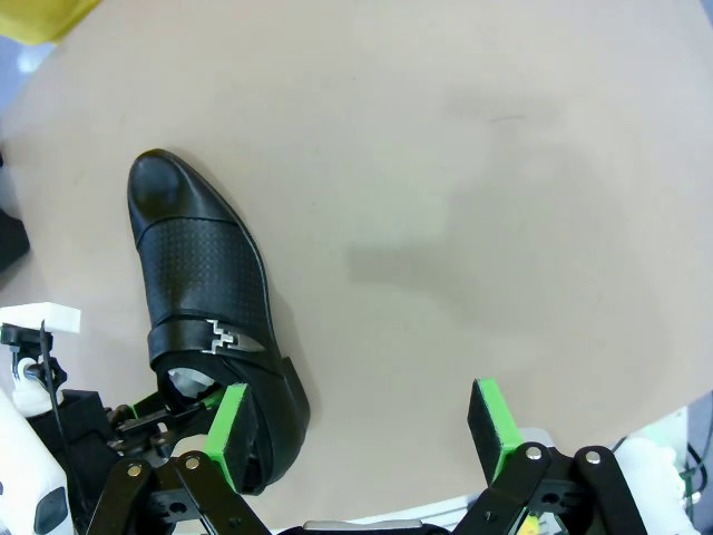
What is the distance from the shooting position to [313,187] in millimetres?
296

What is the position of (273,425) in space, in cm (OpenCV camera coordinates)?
(-5.7, 10.4, 26.4)

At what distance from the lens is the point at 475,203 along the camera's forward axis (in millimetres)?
279

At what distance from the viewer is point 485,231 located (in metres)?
0.28

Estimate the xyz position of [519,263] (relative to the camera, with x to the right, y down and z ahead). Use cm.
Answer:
(12.1, -0.9, 28.4)

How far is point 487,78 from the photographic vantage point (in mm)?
255

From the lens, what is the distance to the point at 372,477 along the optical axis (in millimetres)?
352

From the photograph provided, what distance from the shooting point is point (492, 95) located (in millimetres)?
258

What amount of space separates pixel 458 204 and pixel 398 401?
168 mm

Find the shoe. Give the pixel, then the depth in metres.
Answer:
(205, 295), 0.264 metres

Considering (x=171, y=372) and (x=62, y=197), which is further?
(x=62, y=197)

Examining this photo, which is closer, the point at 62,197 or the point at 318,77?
the point at 318,77

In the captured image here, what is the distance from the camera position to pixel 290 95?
28.1 centimetres

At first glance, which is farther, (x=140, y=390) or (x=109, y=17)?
(x=140, y=390)

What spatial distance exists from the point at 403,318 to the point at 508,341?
85 mm

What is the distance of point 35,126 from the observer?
1.066ft

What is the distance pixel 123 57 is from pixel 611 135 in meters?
0.42

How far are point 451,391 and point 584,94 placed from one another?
256mm
